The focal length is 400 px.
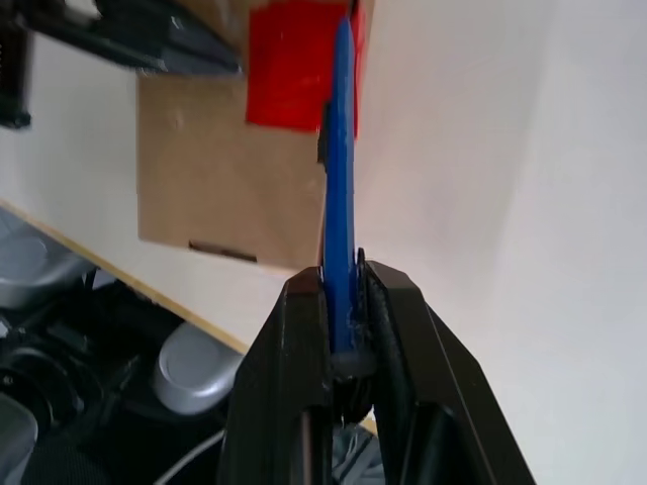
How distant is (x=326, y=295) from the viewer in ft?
0.27

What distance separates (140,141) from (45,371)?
1.077ft

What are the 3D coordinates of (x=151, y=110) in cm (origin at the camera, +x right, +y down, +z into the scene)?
(-6.9, -5.4, 16.8)

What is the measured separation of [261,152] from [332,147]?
2.72 inches

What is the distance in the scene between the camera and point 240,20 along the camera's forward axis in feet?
0.49

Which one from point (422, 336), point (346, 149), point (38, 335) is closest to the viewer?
point (422, 336)

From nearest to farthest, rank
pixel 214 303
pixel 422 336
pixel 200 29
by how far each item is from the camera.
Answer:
pixel 422 336, pixel 200 29, pixel 214 303

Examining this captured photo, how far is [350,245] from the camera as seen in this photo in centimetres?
8.3

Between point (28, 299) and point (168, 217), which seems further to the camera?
point (28, 299)

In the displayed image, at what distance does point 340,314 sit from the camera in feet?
0.25

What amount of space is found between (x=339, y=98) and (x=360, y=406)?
7.5 centimetres

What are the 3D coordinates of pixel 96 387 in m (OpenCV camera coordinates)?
(-0.217, 0.148, 0.395)

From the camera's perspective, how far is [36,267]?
438 mm

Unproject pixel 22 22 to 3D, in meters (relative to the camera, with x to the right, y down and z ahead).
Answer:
(-0.092, -0.068, 0.126)

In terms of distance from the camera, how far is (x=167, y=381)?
0.40 m

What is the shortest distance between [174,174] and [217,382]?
283mm

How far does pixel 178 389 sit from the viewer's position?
0.40 m

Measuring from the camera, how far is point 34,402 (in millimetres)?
363

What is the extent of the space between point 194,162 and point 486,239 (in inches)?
5.94

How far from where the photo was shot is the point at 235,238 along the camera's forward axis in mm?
172

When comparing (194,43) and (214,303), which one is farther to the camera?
(214,303)

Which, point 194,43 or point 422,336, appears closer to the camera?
point 422,336

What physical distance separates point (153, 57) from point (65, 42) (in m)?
0.03
